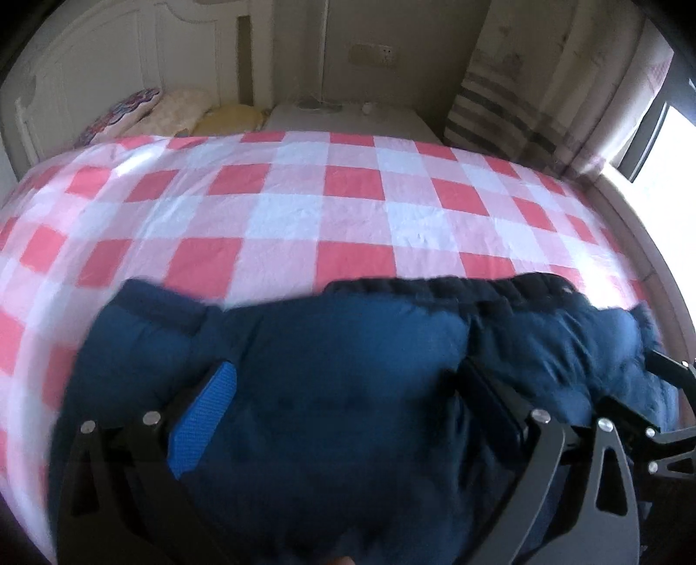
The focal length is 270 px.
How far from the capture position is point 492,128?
1.909 ft

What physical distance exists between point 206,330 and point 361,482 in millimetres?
94

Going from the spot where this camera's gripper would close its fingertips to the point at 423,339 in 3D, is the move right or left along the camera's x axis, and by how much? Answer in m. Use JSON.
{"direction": "right", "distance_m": 0.033}

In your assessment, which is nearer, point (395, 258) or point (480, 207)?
point (395, 258)

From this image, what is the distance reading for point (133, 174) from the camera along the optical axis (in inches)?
9.08

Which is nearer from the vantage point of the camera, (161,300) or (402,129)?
(161,300)

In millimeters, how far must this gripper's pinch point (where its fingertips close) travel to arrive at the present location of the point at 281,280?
71

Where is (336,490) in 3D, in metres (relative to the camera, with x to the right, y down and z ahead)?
(-0.003, 0.068, 0.069)

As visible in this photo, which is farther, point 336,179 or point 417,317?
point 336,179

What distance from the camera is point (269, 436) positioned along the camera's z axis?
0.084 meters

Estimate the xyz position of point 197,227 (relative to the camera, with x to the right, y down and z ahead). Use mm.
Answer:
(-123, -47, 193)

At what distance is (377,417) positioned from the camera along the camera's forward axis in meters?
0.089

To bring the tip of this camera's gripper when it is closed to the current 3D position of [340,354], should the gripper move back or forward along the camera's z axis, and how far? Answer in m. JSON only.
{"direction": "back", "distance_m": 0.027}

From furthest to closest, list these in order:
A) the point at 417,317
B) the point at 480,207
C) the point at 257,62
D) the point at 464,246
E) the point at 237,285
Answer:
the point at 257,62 → the point at 480,207 → the point at 464,246 → the point at 237,285 → the point at 417,317

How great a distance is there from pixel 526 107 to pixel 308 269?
2.330ft

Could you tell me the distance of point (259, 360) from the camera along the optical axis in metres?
0.106

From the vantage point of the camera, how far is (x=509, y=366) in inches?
4.06

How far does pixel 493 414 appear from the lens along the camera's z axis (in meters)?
0.073

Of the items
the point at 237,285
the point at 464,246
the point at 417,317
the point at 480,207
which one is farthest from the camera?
the point at 480,207

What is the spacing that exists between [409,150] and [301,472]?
33.6 centimetres

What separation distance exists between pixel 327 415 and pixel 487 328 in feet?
0.281

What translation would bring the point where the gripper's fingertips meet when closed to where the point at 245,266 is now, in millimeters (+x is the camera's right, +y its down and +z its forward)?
(-70, -48, 46)

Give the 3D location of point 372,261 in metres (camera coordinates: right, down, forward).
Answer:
(0.018, -0.017, 0.190)

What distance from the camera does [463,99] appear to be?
0.588 metres

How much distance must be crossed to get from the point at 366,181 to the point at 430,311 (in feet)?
0.554

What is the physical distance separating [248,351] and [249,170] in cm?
20.5

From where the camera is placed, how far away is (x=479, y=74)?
506mm
